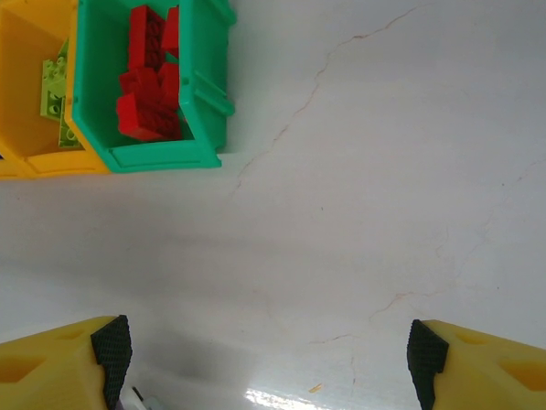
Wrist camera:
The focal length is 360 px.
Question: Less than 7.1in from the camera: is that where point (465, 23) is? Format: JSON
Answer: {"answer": false}

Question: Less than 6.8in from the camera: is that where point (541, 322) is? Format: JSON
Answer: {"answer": false}

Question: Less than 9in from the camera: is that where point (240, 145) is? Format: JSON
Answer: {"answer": false}

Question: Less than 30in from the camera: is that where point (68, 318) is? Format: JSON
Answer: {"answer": true}

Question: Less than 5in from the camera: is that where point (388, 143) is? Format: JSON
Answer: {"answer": false}

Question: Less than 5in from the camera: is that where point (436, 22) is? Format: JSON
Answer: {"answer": false}

